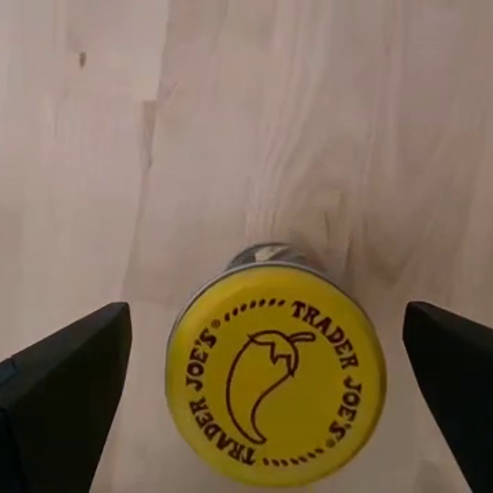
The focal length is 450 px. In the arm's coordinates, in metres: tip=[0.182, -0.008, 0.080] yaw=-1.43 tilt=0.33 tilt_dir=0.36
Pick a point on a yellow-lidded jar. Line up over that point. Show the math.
Yellow-lidded jar: pixel (275, 390)
Where the gripper would land: (265, 328)
Gap right in the picture ≈ 0.002 m
Gap up in the picture ≈ -0.009 m
Picture right, in the arm's axes = (cos(yaw), sin(yaw)) = (cos(-1.43), sin(-1.43)) = (0.140, -0.990)
Picture up, in the arm's axes = (-sin(yaw), cos(yaw)) = (0.990, 0.140)
Move = gap right · picture right + gap up · picture up = 0.002 · (0.140, -0.990) + (-0.009) · (0.990, 0.140) = (-0.009, -0.003) m
Goal = tip + move = (0.182, -0.008) + (-0.009, -0.003) = (0.173, -0.011) m
Length of the move = √((-0.009)² + (-0.003)²) = 0.009 m
Lined up before moving (within 0.02 m)? 0.009 < 0.02, so yes
